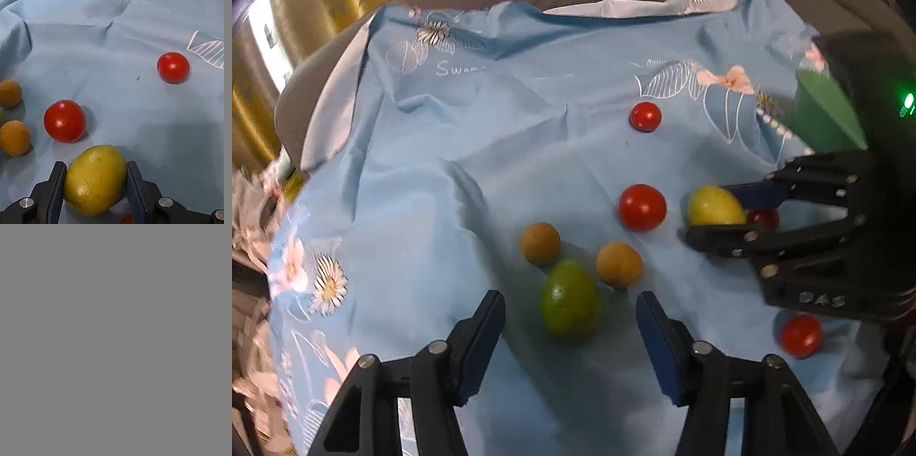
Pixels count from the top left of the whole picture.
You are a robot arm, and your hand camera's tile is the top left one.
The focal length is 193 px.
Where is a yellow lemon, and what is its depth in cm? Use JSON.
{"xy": [95, 180], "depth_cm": 9.8}
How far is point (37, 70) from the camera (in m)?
0.20
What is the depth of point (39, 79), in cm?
18.8
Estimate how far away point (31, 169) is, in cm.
13.7
